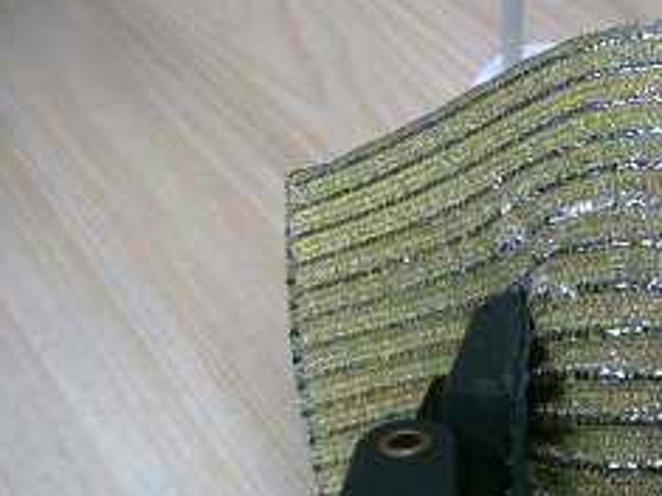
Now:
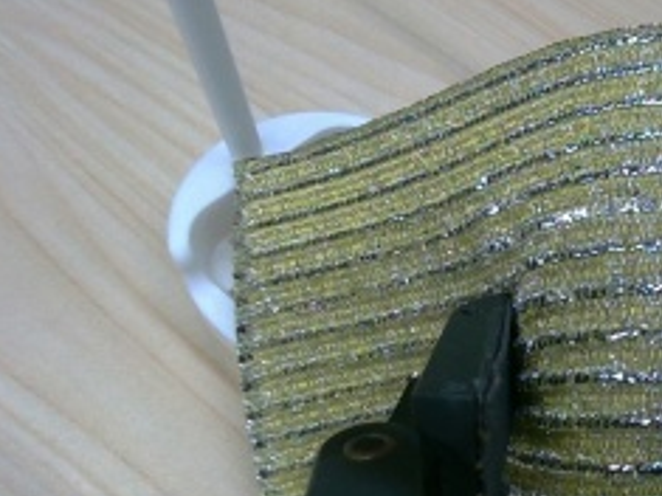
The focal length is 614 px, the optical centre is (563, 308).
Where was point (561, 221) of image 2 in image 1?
moved
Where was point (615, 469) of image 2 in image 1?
moved
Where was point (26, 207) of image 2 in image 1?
[365, 97]
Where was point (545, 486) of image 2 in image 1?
moved
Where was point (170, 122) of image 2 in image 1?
[447, 51]
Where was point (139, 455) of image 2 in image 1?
hidden
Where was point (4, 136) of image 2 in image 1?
[353, 54]
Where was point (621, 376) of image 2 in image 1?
moved
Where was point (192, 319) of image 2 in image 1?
hidden
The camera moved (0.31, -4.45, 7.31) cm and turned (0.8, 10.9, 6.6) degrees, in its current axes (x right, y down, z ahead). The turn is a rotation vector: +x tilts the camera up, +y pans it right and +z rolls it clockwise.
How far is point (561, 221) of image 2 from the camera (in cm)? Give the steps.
In image 1: it moved, so can't triangulate
Estimated depth ≈ 9.5 cm
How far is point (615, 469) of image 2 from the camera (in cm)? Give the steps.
In image 1: it moved, so can't triangulate
Estimated depth ≈ 8.8 cm
